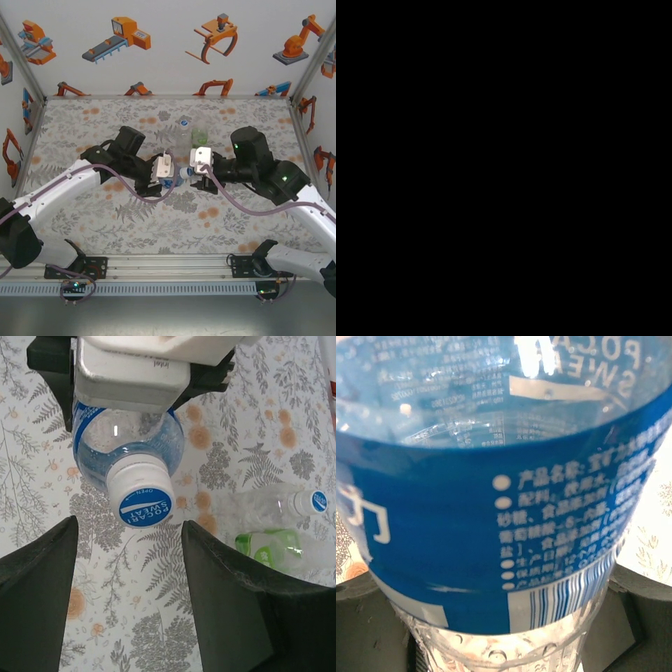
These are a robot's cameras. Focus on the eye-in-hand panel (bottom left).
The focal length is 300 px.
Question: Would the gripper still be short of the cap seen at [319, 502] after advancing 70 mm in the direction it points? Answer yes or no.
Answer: Yes.

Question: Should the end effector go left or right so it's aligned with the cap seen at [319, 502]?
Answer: Right.

